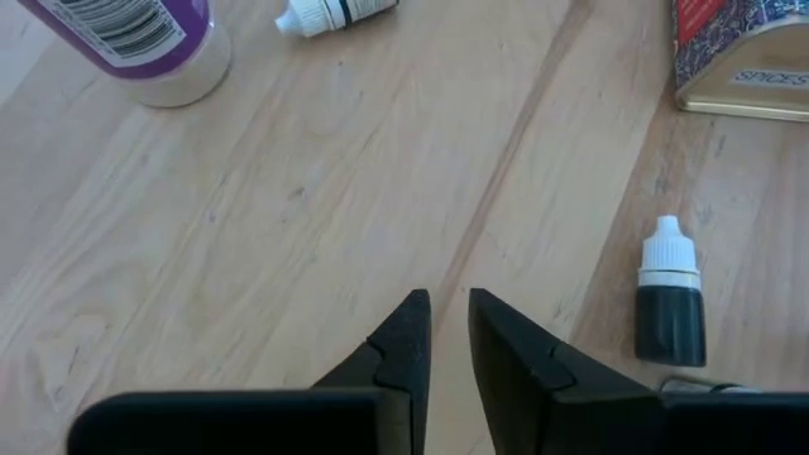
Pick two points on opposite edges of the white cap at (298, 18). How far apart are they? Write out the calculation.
True size ~ 2.0 cm
Edges: (278, 18), (330, 18)
Size in the image = 330 - 278 = 52 px
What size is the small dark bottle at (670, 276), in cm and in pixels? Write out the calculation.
True size ~ 4.8 cm
Edges: (670, 216), (670, 364)
Size in the image = 364 - 216 = 148 px
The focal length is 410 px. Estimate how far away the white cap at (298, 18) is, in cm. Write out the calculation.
Depth = focal length * true size / size in the image = 410 * 2.0 / 52 = 15.8 cm
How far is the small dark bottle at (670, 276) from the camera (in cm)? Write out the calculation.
Depth = focal length * true size / size in the image = 410 * 4.8 / 148 = 13.3 cm
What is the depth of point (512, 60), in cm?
16.3
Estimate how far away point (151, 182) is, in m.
0.154
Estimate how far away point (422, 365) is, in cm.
7.6
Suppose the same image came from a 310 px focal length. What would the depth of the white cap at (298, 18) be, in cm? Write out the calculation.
Depth = focal length * true size / size in the image = 310 * 2.0 / 52 = 11.9 cm
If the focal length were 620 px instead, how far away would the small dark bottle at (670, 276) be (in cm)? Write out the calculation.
Depth = focal length * true size / size in the image = 620 * 4.8 / 148 = 20.1 cm
